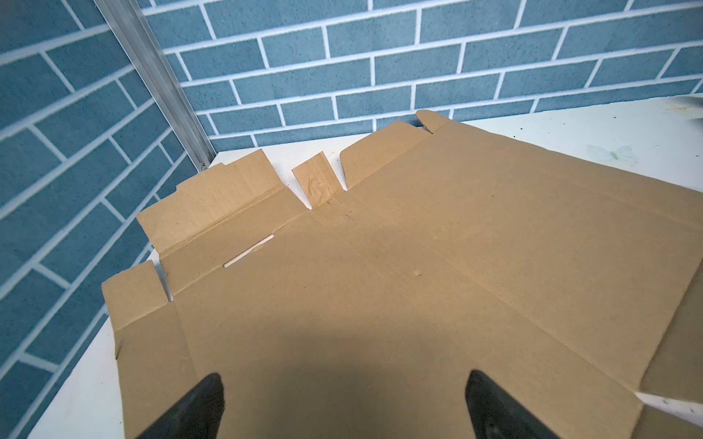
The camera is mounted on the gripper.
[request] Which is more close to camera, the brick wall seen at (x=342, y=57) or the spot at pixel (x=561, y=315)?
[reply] spot at pixel (x=561, y=315)
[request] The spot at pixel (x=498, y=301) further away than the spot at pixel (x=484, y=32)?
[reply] no
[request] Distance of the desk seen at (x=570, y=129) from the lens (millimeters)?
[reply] 321
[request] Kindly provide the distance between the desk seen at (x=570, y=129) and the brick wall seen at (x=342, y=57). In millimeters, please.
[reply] 319
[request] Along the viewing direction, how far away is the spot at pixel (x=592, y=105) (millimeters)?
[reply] 350
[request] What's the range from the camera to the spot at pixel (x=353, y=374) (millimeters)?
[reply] 170
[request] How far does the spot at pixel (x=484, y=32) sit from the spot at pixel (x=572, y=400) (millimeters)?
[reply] 397
